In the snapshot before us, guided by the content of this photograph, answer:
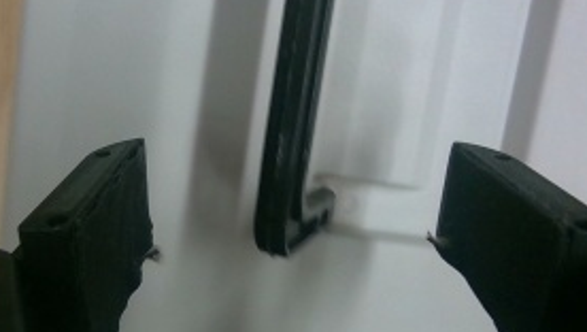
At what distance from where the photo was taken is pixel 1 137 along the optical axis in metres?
0.250

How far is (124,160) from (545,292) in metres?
0.076

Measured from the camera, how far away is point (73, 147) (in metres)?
0.136

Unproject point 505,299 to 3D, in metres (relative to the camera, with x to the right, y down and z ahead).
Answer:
(0.037, 0.023, 0.085)

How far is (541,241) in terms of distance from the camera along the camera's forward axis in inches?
3.00

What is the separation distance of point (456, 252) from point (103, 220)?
0.234ft

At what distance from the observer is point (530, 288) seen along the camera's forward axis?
0.258 feet

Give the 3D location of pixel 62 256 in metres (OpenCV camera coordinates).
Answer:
(-0.034, 0.013, 0.065)

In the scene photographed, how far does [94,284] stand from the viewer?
0.234ft

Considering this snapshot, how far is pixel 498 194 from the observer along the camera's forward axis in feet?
0.284

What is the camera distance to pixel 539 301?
0.251 ft

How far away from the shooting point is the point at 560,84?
0.160 m

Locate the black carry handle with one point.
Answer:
[296, 94]
